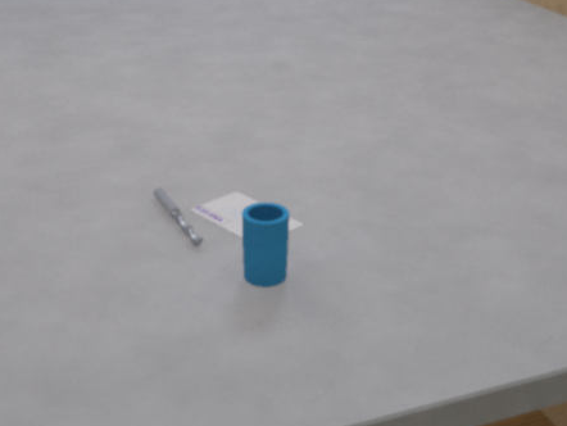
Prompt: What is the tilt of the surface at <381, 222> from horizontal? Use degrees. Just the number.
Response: 0

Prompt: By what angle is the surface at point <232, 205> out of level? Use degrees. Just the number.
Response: 0

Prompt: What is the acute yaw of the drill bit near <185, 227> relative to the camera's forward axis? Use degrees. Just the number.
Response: 26

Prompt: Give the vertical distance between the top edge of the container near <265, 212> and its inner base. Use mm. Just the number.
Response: 45

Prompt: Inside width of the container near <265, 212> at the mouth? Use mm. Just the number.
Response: 26

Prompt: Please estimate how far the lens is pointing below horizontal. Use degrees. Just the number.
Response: 27

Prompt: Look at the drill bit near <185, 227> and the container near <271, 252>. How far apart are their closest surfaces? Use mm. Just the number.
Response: 50

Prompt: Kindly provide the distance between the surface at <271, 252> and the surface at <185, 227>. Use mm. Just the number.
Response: 110

